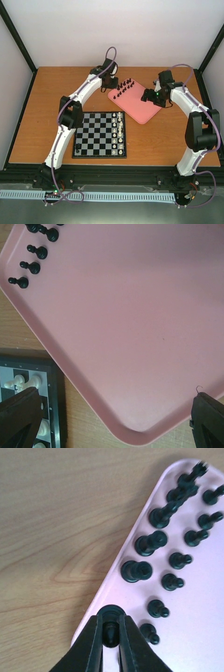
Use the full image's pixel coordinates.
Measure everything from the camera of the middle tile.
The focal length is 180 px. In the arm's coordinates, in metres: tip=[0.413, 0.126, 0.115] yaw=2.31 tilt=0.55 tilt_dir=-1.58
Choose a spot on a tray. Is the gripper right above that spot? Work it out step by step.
Tray: at (153, 317)
Where the gripper would land: (159, 362)
Error right in the image ~ -0.006 m
Error up in the image ~ 0.045 m
Image right, in the arm's axes = (cos(yaw), sin(yaw)) = (cos(2.31), sin(2.31)) = (-0.674, 0.739)
Image up, in the arm's axes = (-sin(yaw), cos(yaw)) = (-0.739, -0.674)
Move = error right * image right + error up * image up = -0.006 * (-0.674, 0.739) + 0.045 * (-0.739, -0.674) = (-0.029, -0.035) m
Goal = tip + move = (0.413, 0.126) + (-0.029, -0.035) = (0.384, 0.091) m
Length of the move = sqrt((-0.029)**2 + (-0.035)**2) = 0.045 m
Lined up (within 0.02 m)? 0.045 >= 0.02, so no
